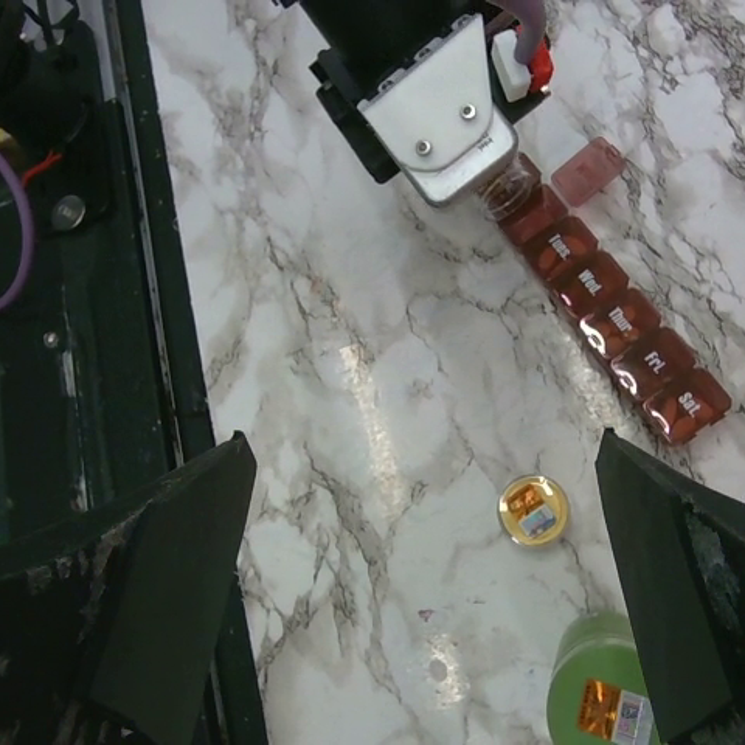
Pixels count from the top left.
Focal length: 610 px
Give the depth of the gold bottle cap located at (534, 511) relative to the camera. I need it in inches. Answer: 12.9 inches
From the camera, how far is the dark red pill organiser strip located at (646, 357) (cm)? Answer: 32.7 centimeters
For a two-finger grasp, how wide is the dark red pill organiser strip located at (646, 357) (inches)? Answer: 1.6 inches
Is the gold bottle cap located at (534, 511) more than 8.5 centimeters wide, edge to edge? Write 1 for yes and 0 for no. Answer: 0
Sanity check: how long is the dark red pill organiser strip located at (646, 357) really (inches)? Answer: 6.5 inches
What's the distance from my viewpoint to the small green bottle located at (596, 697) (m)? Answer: 0.219 meters
